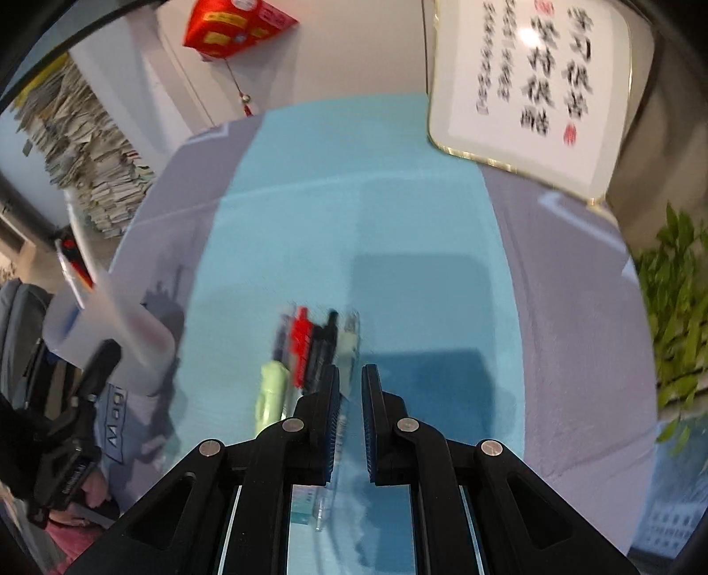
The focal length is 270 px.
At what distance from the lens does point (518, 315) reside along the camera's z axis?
15.6 cm

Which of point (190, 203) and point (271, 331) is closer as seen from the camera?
point (271, 331)

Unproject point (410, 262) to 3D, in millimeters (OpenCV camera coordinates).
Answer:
(40, -27, 183)

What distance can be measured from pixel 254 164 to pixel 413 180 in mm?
174

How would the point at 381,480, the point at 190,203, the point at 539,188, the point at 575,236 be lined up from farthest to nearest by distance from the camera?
the point at 190,203
the point at 539,188
the point at 575,236
the point at 381,480

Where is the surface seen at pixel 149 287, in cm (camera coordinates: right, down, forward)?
(-20.2, -1.4, 21.8)

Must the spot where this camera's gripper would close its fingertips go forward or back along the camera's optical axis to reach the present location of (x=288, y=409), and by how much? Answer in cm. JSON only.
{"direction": "forward", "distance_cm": 2.0}

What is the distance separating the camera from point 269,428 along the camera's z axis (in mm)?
76

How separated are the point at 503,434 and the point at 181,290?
0.268m

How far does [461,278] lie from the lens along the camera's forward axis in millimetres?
173

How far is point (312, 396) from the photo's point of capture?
0.314ft

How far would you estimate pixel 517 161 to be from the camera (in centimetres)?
19.1

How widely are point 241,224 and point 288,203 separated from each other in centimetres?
4.6

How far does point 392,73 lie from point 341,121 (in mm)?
287

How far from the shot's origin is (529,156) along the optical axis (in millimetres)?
182

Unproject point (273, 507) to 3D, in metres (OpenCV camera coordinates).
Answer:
(-0.017, 0.046, 0.046)

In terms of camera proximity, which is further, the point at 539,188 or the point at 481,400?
the point at 539,188

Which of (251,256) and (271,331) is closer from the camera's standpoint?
(271,331)

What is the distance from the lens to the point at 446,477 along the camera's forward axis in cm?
5.4

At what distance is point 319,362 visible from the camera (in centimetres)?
15.9

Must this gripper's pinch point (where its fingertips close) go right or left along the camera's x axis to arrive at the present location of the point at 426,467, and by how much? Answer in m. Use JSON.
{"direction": "right", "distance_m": 0.018}

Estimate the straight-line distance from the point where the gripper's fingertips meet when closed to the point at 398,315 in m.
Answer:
0.057

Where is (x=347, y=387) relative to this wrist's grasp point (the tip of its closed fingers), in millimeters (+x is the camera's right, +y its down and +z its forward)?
(-4, 14, 27)

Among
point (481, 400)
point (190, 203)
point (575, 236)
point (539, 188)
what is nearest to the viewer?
point (481, 400)

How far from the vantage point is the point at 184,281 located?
8.31 inches

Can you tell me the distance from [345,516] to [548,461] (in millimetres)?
130

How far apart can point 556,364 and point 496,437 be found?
63 mm
